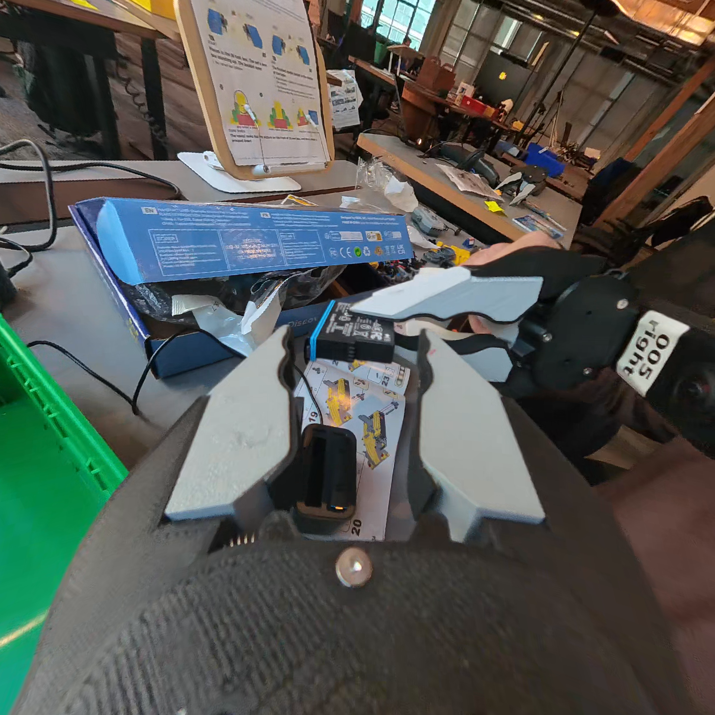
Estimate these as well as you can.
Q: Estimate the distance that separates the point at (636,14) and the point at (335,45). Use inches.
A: About 194.5in
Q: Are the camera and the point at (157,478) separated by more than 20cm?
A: No
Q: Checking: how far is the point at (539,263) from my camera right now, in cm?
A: About 15.4cm
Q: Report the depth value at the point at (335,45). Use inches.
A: About 147.4in
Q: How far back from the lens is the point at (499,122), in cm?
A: About 476.8cm
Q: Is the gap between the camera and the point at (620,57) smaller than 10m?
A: Yes
